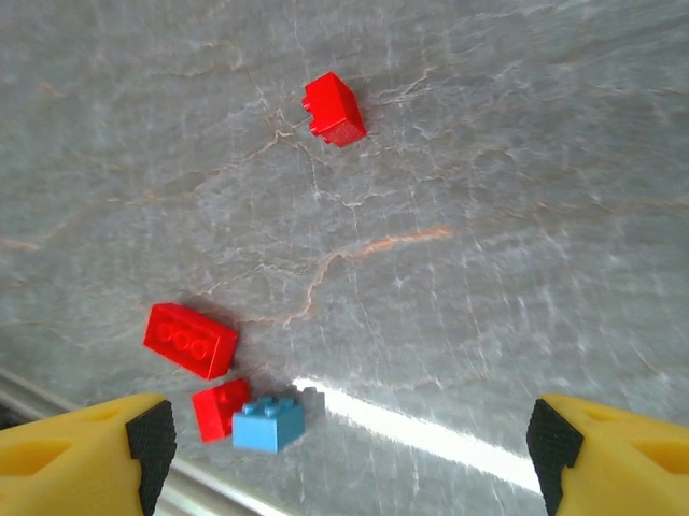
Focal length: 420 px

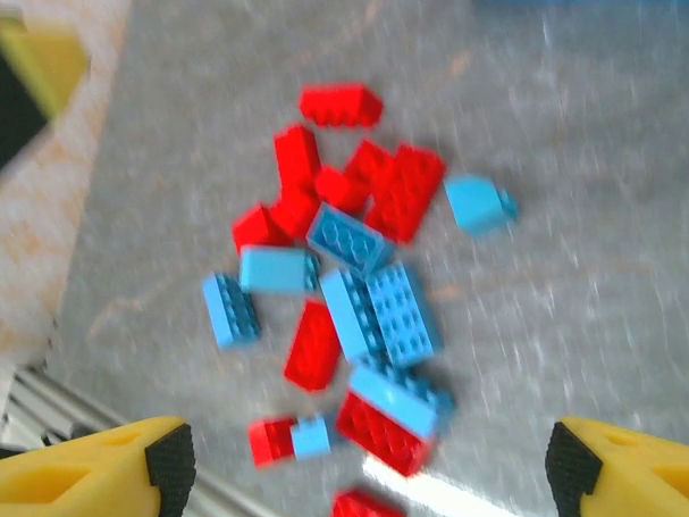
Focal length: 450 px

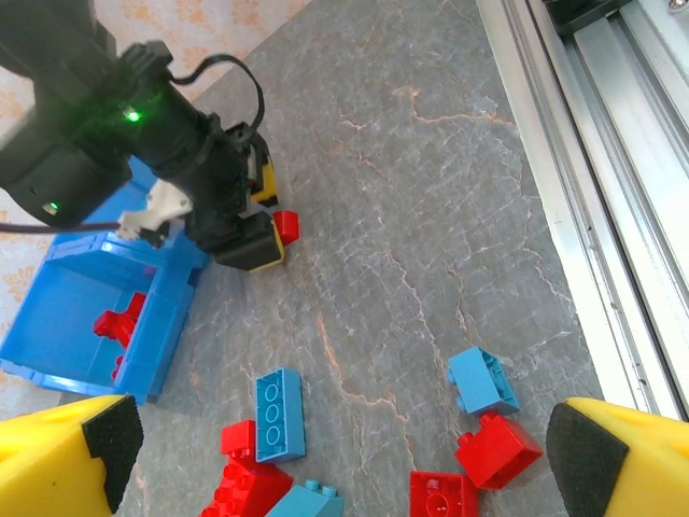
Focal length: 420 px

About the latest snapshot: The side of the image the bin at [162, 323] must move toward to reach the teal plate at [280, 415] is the right.
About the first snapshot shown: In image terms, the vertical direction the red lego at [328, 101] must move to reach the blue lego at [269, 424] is down.
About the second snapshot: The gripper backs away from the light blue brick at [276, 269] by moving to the right.
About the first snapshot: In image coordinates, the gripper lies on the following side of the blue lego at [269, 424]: right.
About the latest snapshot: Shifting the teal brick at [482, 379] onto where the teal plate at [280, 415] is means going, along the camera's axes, 12.0 centimeters left, 5.3 centimeters down and 9.3 centimeters forward.
